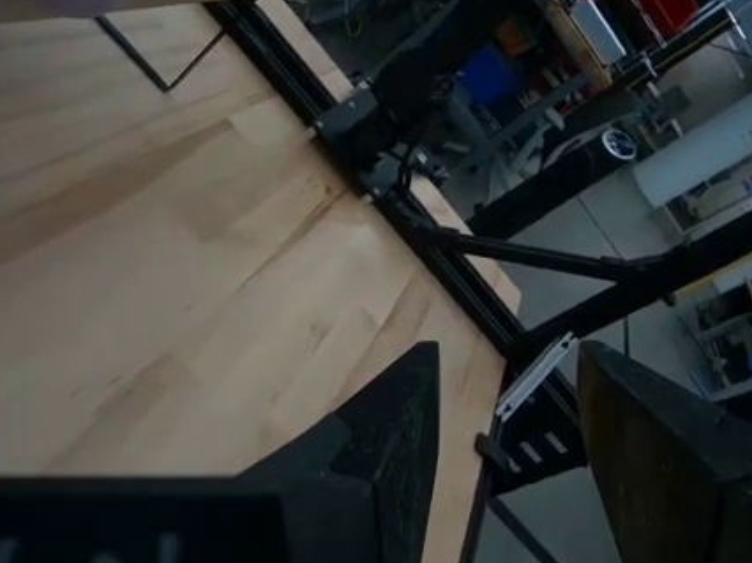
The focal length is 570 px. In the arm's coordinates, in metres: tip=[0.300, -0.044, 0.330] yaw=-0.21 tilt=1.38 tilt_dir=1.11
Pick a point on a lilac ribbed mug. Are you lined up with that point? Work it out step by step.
Lilac ribbed mug: at (83, 0)
Spot straight below the gripper: left of the picture
Error right in the picture ≈ -0.135 m, ignoring height (the point only appears right of the landing spot because of the viewpoint)
Error up in the picture ≈ 0.224 m
Picture right, in the arm's axes = (cos(yaw), sin(yaw)) = (cos(-0.21), sin(-0.21)) = (0.978, -0.208)
Picture up, in the arm's axes = (-sin(yaw), cos(yaw)) = (0.208, 0.978)
Move = error right × picture right + error up × picture up = -0.135 × (0.978, -0.208) + 0.224 × (0.208, 0.978) = (-0.085, 0.247) m
Goal = tip + move = (0.300, -0.044) + (-0.085, 0.247) = (0.215, 0.203) m
Distance to move = √((-0.085)² + 0.247²) = 0.261 m
Lined up (within 0.02 m)? 0.261 ≥ 0.02, so no
